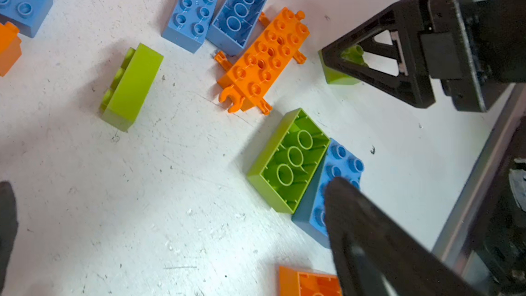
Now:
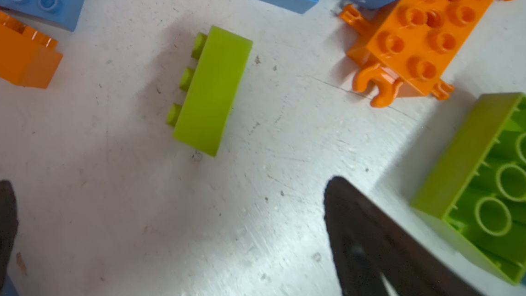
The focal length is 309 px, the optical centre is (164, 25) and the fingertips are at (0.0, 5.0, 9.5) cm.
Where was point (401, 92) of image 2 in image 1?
[244, 104]
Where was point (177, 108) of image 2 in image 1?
[107, 99]
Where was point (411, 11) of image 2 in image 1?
[251, 57]
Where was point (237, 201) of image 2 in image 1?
[140, 171]
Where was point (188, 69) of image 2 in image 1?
[119, 72]
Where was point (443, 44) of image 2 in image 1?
[265, 77]
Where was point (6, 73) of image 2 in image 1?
out of view
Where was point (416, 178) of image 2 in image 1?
[250, 161]
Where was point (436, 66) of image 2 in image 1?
[262, 88]
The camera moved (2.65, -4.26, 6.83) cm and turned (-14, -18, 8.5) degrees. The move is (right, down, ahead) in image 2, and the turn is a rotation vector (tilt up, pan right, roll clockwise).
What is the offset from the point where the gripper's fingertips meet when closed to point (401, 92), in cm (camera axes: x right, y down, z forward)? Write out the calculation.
Match in image 1: (244, 104)
Lens distortion: small
Corrected for the turn = (244, 104) rotated by (14, 18, -8.5) degrees = (364, 10)
Disparity in y = 10 − 92 = -82 px
Pixels from centre = 10 − 25 = -15 px
Depth = (focal length × move down − pixels from centre × move ahead) ÷ disparity = (309 × (-4.26) − (-15) × 6.83) ÷ (-82) = (-1316.34 − (-102.45)) ÷ (-82) = -1213.89 ÷ (-82) = 14.8 cm
Right of the camera = (x − centre x) × depth ÷ focal length = (401 − 164) × 14.8 ÷ 309 = 11.4 cm
Down from the camera = (y − centre y) × depth ÷ focal length = (92 − 25) × 14.8 ÷ 309 = 3.2 cm
Offset = (right, down, depth) − fingertips = (11.4, 3.2, 14.8) − (0.0, 5.0, 9.5) = (11.4, -1.8, 5.3) cm
Between the fingers? no
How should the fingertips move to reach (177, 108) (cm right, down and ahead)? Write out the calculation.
Match in image 1: (107, 99)
Lens distortion: small
Corrected for the turn = (107, 99) rotated by (14, 18, -8.5) degrees = (211, 22)
Disparity in y = 22 − 108 = -86 px
Pixels from centre = 22 − 25 = -3 px
Depth = (focal length × move down − pixels from centre × move ahead) ÷ disparity = (309 × (-4.26) − (-3) × 6.83) ÷ (-86) = (-1316.34 − (-20.49)) ÷ (-86) = -1295.85 ÷ (-86) = 15.1 cm
Right of the camera ≈ 0.6 cm
Down from the camera ≈ 3.8 cm
Offset = (right, down, depth) − fingertips = (0.6, 3.8, 15.1) − (0.0, 5.0, 9.5) = (0.6, -1.2, 5.6) cm
Between the fingers? no
